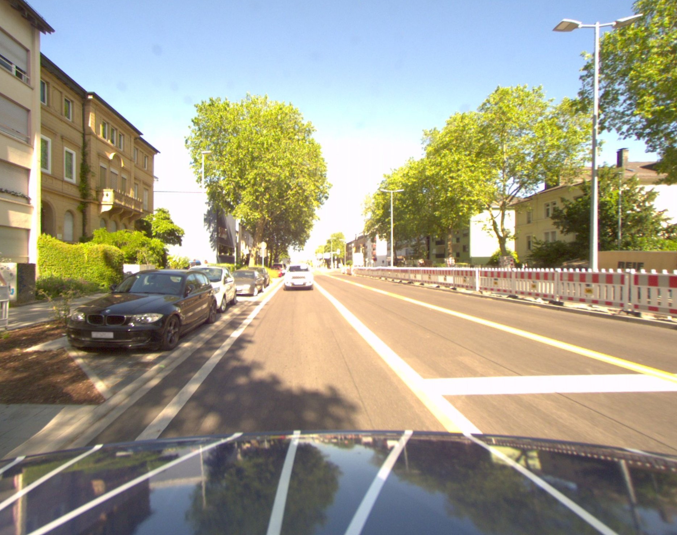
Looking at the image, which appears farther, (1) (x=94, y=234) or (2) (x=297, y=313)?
(1) (x=94, y=234)

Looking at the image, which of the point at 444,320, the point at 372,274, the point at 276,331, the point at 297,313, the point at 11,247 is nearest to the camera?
the point at 276,331

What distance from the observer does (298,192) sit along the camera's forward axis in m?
39.8

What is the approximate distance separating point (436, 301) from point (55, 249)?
1748 cm

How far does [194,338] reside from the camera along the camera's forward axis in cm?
700

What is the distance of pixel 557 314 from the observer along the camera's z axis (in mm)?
10588

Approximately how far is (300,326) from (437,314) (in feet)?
14.9

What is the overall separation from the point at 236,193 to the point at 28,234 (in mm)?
29228

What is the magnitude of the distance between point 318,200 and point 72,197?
81.5 ft

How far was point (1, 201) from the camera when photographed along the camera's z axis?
1214cm

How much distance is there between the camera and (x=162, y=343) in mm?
5204

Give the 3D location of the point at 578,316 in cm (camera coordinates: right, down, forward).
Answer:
(641, 132, 995)

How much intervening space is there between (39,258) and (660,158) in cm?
3201

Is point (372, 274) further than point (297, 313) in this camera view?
Yes

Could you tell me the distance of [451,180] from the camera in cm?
3220

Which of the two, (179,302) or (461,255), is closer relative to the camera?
(179,302)

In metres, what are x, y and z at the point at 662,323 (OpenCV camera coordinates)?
(7.38, 1.31, 8.71)

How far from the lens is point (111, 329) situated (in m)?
4.84

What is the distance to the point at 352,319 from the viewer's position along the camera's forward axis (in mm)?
10033

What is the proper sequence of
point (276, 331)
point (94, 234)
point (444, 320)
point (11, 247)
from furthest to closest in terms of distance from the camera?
1. point (94, 234)
2. point (11, 247)
3. point (444, 320)
4. point (276, 331)

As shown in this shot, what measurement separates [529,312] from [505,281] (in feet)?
9.46

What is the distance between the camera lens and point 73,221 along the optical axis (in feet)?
59.1

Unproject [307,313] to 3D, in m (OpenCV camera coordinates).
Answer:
(-1.11, 1.54, 10.88)
